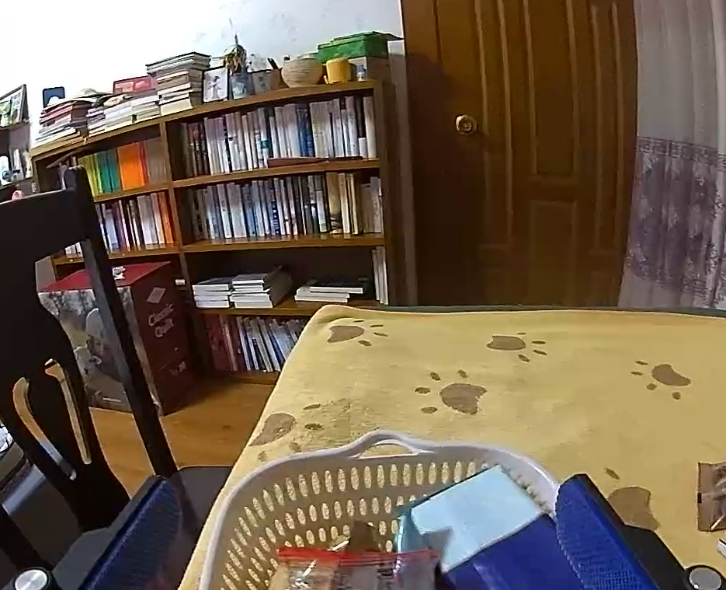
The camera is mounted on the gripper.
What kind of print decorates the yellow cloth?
The yellow cloth is decorated with brown paw prints.
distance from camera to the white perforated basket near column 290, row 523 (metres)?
0.23 m.
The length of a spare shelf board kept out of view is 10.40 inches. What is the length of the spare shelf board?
The spare shelf board is 10.40 inches long.
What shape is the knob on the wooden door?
The knob on the door is round.
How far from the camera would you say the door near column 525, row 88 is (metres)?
1.51 m.
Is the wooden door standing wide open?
No, the wooden door is closed.
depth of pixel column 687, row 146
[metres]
1.10 m.
